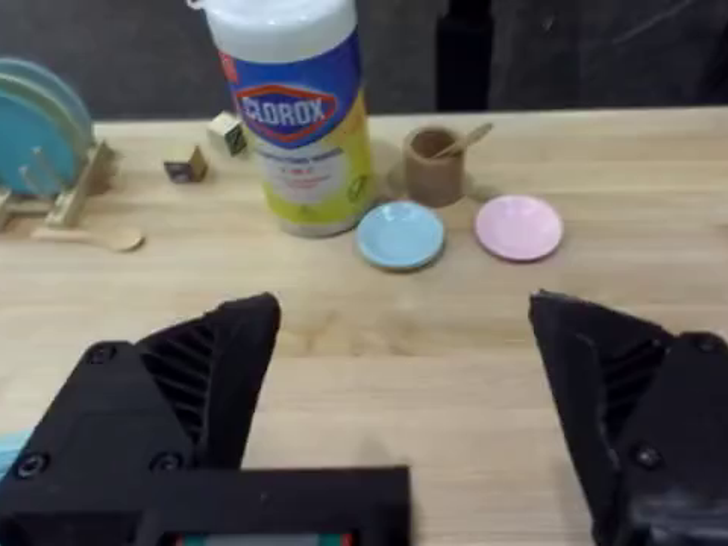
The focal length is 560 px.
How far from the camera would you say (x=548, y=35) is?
2.32m

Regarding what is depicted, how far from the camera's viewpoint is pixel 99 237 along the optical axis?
0.55 meters

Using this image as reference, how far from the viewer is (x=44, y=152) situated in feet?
1.79

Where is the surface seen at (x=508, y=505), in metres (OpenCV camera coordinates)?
(0.099, 0.159, 0.374)

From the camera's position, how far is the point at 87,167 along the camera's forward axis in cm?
59.8

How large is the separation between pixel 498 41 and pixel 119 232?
216.5cm

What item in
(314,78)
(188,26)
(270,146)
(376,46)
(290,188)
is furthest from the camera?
(188,26)

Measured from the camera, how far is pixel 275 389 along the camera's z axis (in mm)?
443

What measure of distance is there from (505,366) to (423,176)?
0.19 m

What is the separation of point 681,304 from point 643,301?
0.03 meters

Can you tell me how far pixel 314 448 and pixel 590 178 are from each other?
1.237ft

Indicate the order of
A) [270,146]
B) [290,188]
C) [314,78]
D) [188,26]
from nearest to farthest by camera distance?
[314,78] < [270,146] < [290,188] < [188,26]

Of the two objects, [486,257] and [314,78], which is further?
[486,257]

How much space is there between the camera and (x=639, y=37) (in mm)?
2259

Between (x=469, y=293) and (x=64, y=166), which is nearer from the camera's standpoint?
(x=469, y=293)

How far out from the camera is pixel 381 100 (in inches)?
84.35

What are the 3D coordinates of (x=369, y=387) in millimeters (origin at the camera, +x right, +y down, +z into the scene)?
(5, 90, 436)

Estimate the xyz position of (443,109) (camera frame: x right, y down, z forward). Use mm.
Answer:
(231, -473, 1586)

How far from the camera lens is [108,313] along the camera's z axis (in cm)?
50.2

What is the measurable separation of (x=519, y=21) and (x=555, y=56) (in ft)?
1.01

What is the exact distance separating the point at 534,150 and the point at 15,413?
530mm

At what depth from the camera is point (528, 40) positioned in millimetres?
2314

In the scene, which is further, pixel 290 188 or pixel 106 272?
pixel 106 272
